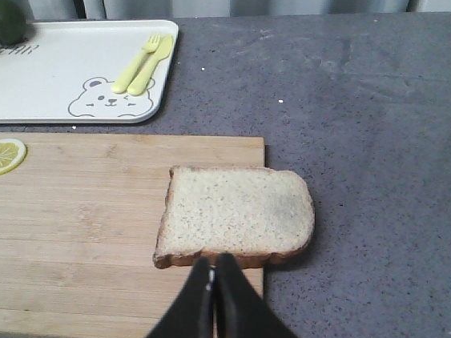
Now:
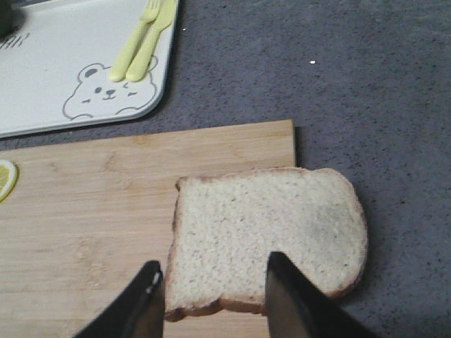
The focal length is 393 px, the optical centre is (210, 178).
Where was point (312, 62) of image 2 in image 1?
[281, 101]
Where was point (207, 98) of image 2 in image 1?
[195, 116]
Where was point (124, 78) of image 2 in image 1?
[125, 92]
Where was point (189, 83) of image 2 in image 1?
[181, 103]
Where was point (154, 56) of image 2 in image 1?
[152, 79]
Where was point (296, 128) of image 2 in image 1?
[266, 146]
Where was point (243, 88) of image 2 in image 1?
[225, 112]
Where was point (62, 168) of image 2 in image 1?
[68, 151]
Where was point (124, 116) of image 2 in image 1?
[124, 119]
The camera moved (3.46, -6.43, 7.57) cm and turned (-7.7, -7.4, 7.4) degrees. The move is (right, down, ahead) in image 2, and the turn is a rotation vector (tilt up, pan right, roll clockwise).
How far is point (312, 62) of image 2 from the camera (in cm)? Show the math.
Match in image 1: (281, 101)
Lens distortion: small
Without the rotation = (281, 101) rotated by (7.7, 7.4, -7.4) degrees = (324, 28)
Parallax in y = 28 − 62 = -34 px
Pixels from centre = 28 − 178 = -150 px
Depth = (focal length × move down − pixels from centre × move ahead) ÷ parallax = (393 × (-6.43) − (-150) × 7.57) ÷ (-34) = (-2526.99 − (-1135.5)) ÷ (-34) = -1391.49 ÷ (-34) = 40.9 cm
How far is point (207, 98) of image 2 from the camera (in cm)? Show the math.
Match in image 1: (195, 116)
Lens distortion: small
Without the rotation = (195, 116) rotated by (7.7, 7.4, -7.4) degrees = (234, 59)
Parallax in y = 59 − 98 = -39 px
Pixels from centre = 59 − 178 = -119 px
Depth = (focal length × move down − pixels from centre × move ahead) ÷ parallax = (393 × (-6.43) − (-119) × 7.57) ÷ (-39) = (-2526.99 − (-900.83)) ÷ (-39) = -1626.16 ÷ (-39) = 41.7 cm
